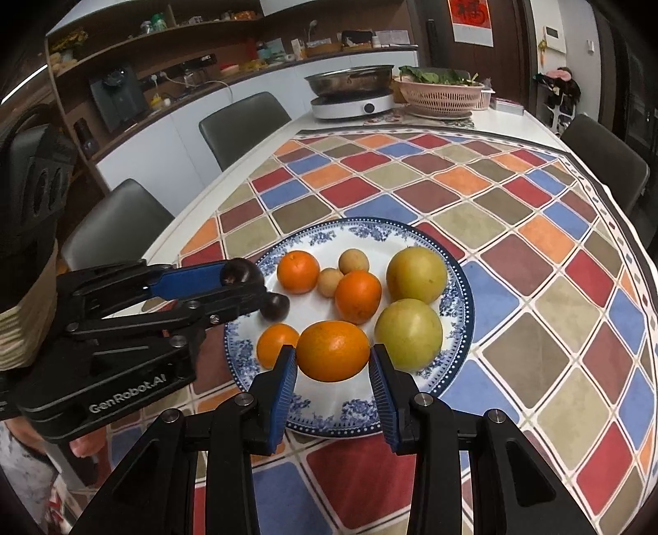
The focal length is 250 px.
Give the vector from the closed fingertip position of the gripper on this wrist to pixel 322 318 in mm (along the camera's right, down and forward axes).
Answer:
(-10, -7, 87)

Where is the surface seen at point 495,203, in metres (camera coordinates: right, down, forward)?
(0.213, -0.105, 0.272)

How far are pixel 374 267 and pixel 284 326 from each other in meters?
0.103

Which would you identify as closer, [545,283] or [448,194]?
[545,283]

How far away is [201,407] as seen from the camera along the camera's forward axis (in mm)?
184

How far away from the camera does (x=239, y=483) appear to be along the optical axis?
0.145 ft

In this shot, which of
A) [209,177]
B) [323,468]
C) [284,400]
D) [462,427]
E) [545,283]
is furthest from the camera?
[209,177]

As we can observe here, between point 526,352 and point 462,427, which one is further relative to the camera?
point 526,352

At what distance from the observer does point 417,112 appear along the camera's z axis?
537mm

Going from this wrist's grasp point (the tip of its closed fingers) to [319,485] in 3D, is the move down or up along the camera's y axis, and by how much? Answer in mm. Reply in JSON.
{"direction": "down", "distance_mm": 101}

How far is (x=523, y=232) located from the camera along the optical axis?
0.232 meters

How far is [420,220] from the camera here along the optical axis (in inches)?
10.81

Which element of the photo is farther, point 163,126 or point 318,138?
point 163,126

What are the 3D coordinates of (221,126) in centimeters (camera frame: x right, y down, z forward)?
(-37.1, -52.2, 66.5)

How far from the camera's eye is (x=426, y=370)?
16.1 centimetres

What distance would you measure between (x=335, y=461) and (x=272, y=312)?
5.15 inches

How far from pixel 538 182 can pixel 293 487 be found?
0.502m

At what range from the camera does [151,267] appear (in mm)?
131

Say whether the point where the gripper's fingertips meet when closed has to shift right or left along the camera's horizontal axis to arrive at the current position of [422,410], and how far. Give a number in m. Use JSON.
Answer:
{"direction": "right", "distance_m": 0.029}

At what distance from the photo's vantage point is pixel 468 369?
0.163 meters

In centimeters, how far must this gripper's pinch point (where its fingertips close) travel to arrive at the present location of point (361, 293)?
6.5

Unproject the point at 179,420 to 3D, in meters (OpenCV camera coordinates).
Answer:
(-0.050, 0.045, 0.064)

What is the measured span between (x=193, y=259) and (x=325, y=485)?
1.052 ft

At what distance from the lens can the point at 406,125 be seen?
1.645ft

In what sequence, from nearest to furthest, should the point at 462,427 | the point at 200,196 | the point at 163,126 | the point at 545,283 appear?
the point at 462,427
the point at 545,283
the point at 200,196
the point at 163,126

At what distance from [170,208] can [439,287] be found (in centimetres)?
105.9

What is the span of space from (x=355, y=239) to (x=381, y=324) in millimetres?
125
